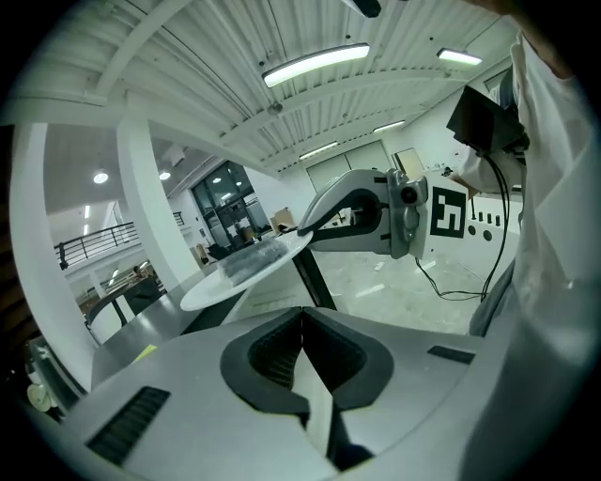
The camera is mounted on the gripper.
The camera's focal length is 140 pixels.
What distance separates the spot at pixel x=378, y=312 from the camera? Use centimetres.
132 centimetres
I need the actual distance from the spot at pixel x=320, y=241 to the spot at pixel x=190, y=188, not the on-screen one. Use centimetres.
799 centimetres
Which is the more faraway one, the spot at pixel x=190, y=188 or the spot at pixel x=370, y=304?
the spot at pixel x=190, y=188
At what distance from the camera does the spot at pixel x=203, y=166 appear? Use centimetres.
491 centimetres
